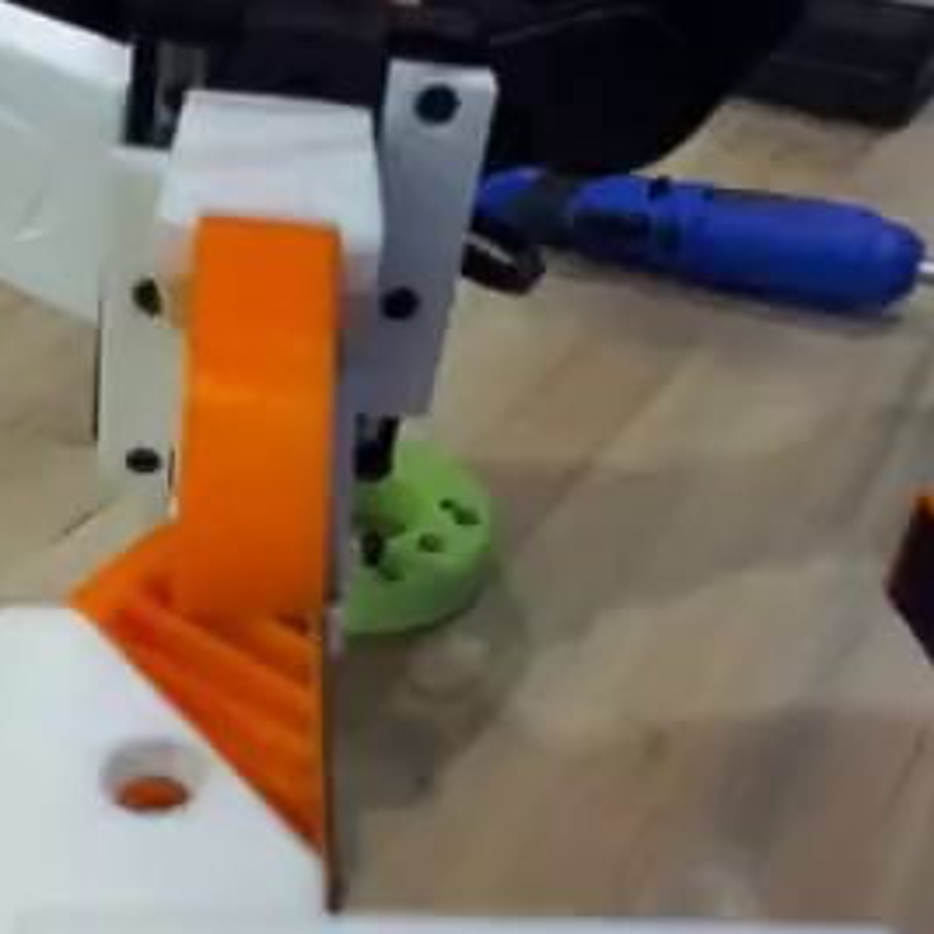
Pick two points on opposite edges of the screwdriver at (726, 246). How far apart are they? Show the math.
True size ≈ 4.5 cm
Endpoints: (720, 289), (736, 189)
Apparent size = sqrt((736 - 720)^2 + (289 - 189)^2) = 101 px
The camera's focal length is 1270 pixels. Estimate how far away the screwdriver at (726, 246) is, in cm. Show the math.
Depth = focal length * true size / apparent size = 1270 * 4.5 / 101 = 56.6 cm
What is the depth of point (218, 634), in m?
0.158
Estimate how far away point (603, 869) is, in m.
0.341
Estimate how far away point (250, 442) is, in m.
0.160
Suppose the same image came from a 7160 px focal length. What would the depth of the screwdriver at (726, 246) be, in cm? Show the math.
Depth = focal length * true size / apparent size = 7160 * 4.5 / 101 = 319.0 cm
